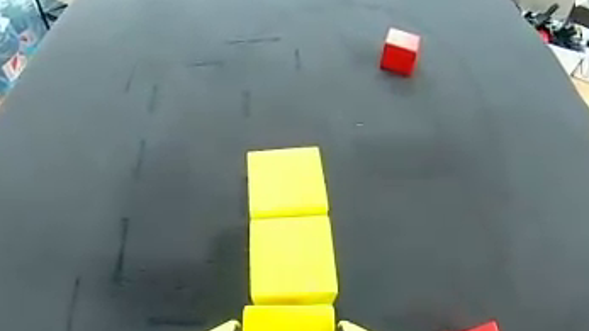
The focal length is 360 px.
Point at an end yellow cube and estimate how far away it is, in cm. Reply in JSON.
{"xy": [284, 175], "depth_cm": 14.3}
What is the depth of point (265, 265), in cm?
12.4
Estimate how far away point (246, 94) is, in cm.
29.7
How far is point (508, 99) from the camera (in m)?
0.297
